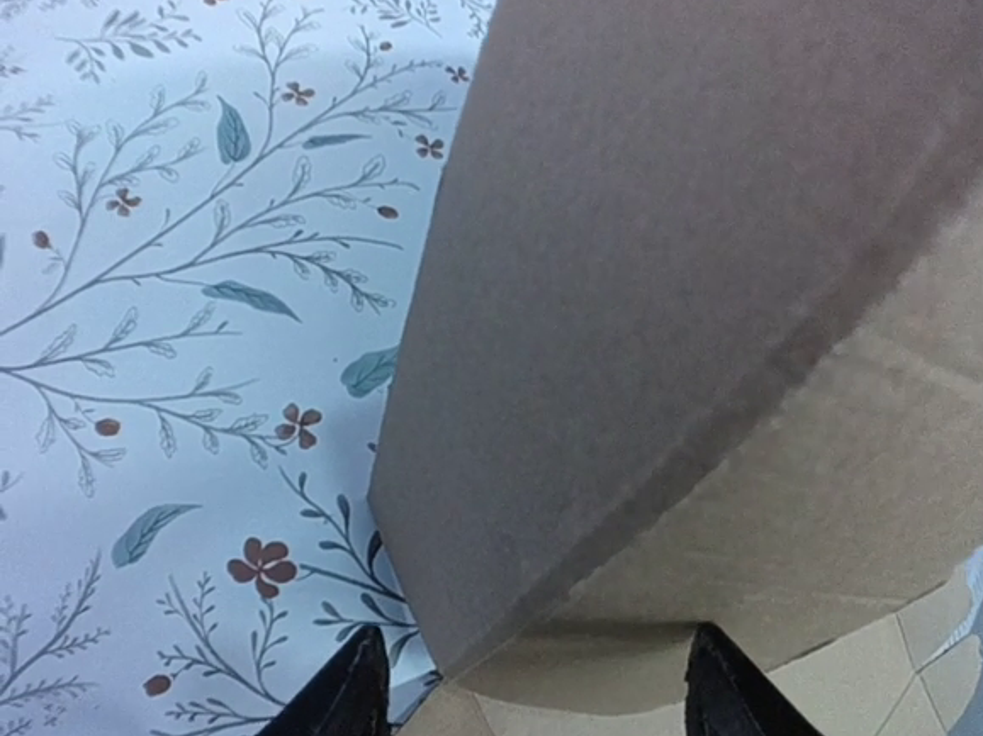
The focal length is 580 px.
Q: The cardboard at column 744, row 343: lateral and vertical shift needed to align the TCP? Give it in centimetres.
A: Translate 1.8 cm to the right and 6.7 cm up.
